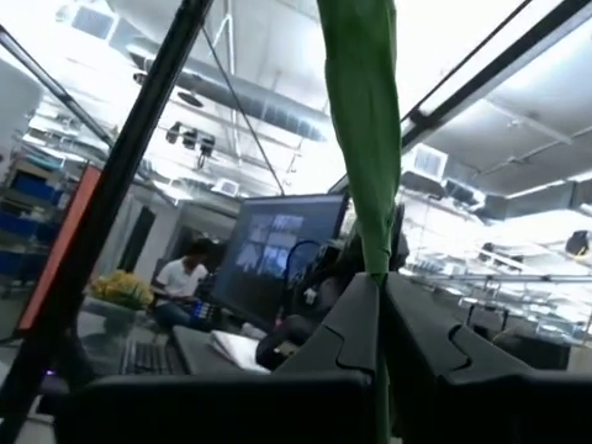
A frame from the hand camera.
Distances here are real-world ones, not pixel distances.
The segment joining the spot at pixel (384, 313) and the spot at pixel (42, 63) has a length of 4.49m.
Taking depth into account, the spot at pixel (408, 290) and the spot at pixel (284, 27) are 3.28m apart.
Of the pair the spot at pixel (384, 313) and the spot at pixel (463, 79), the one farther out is the spot at pixel (463, 79).
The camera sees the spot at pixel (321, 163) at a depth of 4.61m.
